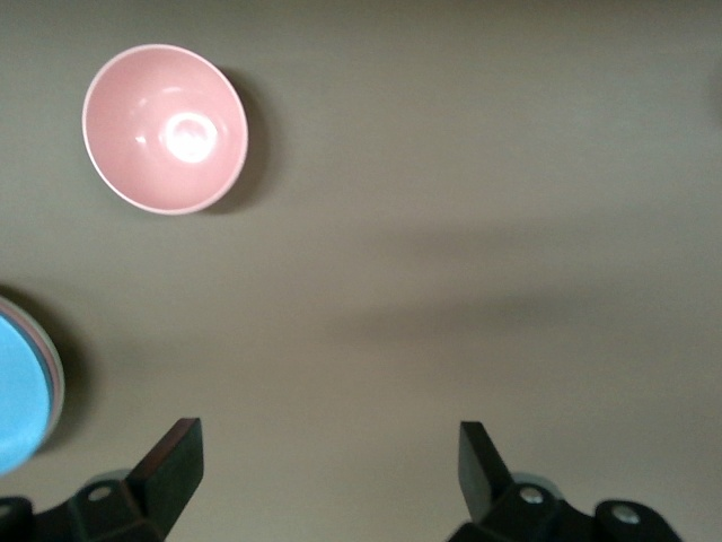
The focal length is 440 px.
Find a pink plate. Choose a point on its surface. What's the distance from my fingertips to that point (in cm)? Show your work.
Where the fingertips would meet: at (335, 431), depth ≈ 16.4 cm
Pink plate: at (164, 117), depth ≈ 39.8 cm
Ahead = object depth - fingertip depth = 39.8 - 16.4 = 23.4 cm
Right of the fingertips ≈ -17.3 cm
Down from the fingertips ≈ -20.2 cm
Total distance = √(ahead² + right² + down²) = √(23.4² + (-17.3)² + (-20.2)²) = 35.4 cm
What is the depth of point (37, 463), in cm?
48.5
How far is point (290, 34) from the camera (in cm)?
40.0
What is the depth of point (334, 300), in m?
0.45
